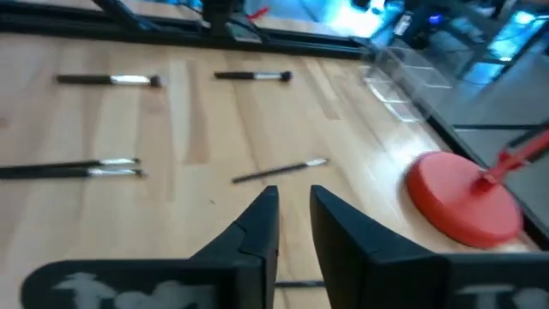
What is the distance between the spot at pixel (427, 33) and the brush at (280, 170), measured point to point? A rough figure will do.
The distance is about 3390 mm.

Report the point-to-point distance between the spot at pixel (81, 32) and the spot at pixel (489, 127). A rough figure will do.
Approximately 2767 mm.

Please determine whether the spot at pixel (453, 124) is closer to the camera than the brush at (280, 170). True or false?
false

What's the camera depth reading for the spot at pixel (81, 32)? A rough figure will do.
The camera is 448 mm from the spot at pixel (81, 32).

